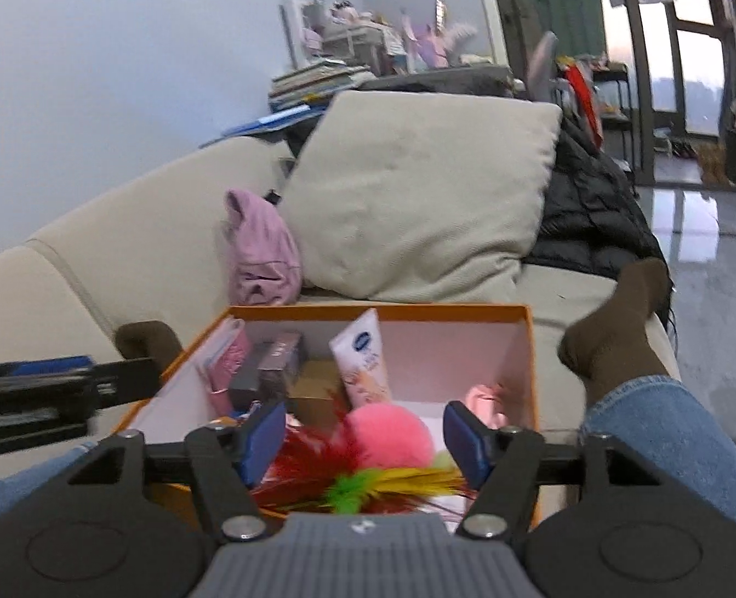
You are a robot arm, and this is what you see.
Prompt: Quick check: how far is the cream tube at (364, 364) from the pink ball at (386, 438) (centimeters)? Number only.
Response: 7.5

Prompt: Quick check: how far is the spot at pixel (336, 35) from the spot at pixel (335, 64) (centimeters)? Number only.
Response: 24.8

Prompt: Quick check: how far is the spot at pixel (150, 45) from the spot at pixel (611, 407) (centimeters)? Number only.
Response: 106.4

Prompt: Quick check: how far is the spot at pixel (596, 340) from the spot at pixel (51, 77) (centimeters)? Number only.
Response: 96.4

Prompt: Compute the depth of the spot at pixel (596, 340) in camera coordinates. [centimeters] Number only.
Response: 39.1

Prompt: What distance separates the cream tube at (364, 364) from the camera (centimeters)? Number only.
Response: 34.5

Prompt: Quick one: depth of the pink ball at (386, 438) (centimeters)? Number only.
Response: 28.9

